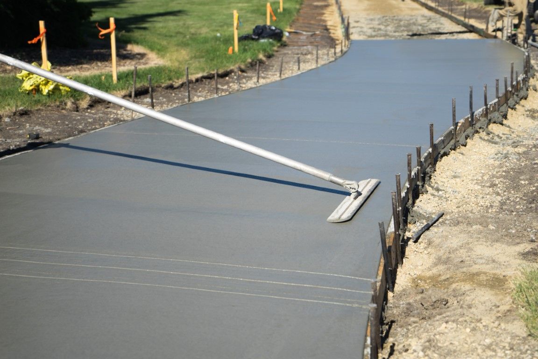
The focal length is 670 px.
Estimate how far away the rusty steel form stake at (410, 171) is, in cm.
844.5
